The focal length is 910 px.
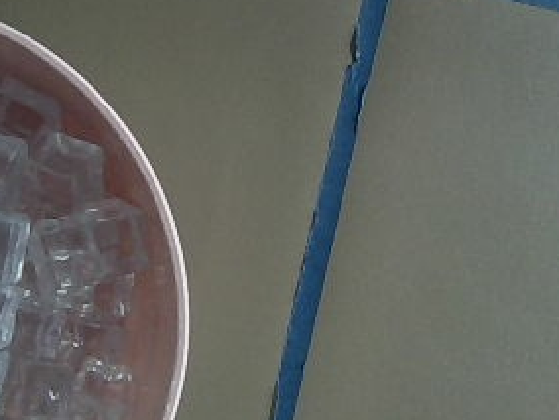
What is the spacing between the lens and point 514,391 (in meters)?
0.387

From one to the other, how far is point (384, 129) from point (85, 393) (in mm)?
158

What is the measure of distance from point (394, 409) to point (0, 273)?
17.2cm

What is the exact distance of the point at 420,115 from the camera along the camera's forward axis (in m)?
0.377

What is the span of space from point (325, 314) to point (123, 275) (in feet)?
0.316

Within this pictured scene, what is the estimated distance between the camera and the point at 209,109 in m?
0.372

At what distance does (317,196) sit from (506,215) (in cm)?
7.9

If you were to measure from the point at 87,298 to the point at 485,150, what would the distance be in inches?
6.80

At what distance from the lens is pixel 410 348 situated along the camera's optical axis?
1.258ft

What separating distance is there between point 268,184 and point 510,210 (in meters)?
0.101

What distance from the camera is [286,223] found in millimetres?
377

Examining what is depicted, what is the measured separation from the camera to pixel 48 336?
32.5 centimetres

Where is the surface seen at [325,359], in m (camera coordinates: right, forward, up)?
(0.019, 0.382, -0.062)

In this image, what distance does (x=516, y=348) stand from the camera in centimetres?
38.6

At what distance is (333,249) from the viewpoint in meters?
0.379

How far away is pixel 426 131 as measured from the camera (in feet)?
1.239

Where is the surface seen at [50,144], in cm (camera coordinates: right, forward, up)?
(-8.3, 32.4, 2.3)

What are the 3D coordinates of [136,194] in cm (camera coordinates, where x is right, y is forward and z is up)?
(-4.9, 31.3, 0.5)
